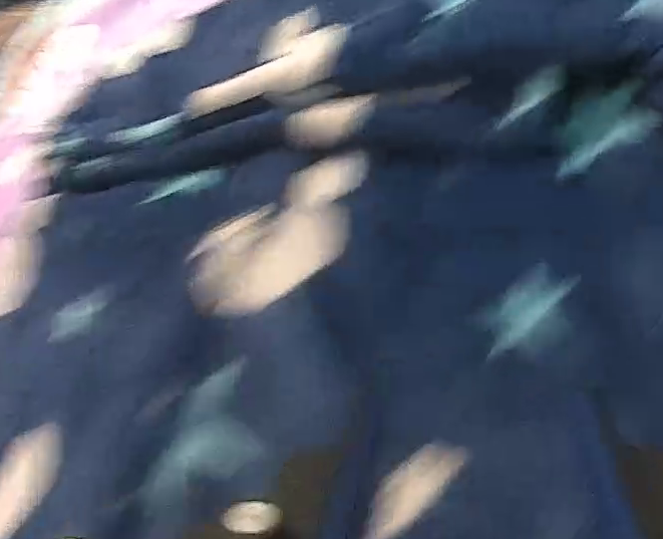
1. What's the distance to the spot at (243, 187) from the camera position, in mm? Number only.
278
2. What depth does the camera see the spot at (413, 309) at, in mm? Number only.
193
3. At what distance from the camera does the spot at (612, 343) appear, in mm? Number only.
145
4. What distance is there between the spot at (488, 509) and the spot at (133, 14), in mm? Number only.
806
5. Of the two, the spot at (488, 509) and the spot at (58, 224), which one is farther back?
spot at (58, 224)
6. Is the spot at (513, 85) in excess of 500 millimetres from the lens? True or false?
false
7. Checking: how far is the spot at (133, 14) from my camera right now, in mm? Number only.
761
